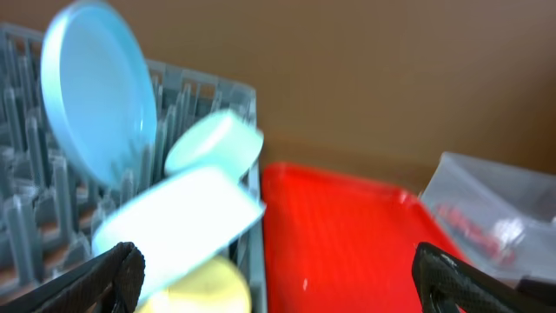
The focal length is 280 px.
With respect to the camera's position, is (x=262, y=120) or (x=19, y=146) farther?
(x=262, y=120)

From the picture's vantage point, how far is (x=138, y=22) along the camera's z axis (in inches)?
19.49

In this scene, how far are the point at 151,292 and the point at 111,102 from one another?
23.9cm

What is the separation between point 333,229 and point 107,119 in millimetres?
308

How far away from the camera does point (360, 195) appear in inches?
19.51

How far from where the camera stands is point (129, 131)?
1.085ft

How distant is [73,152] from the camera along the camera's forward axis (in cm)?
21.8

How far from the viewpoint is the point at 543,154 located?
0.754 meters

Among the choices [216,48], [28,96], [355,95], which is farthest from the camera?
[355,95]

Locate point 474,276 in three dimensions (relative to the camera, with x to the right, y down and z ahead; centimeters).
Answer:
(4.8, 2.9, 6.8)

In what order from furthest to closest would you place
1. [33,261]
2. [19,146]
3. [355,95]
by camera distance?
[355,95] > [19,146] > [33,261]

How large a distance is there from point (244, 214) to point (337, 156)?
46.0 centimetres

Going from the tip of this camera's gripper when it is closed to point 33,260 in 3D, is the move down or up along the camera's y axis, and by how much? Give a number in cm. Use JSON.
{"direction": "down", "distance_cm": 4.3}

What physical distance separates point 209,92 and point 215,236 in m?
0.404

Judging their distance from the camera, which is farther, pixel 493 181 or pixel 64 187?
pixel 493 181

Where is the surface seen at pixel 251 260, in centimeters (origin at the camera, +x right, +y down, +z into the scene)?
(-1.8, 7.0, 19.1)

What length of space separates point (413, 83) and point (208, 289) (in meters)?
0.611

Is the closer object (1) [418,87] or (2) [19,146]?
(2) [19,146]

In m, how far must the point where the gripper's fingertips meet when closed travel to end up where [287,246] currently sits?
0.258

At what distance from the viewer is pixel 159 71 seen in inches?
19.41

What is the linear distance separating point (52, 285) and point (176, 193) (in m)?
0.111

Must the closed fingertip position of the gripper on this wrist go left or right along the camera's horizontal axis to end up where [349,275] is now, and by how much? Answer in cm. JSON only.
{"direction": "right", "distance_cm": 8.5}

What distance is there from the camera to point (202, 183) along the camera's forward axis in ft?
0.611

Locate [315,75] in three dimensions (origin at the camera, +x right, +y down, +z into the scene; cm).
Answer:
(7.7, -16.8, 57.9)

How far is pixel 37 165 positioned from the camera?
0.288 metres

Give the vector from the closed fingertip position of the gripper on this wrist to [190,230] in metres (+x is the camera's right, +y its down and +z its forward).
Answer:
(-0.049, 0.008, 0.065)

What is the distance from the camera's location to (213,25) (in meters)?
0.511
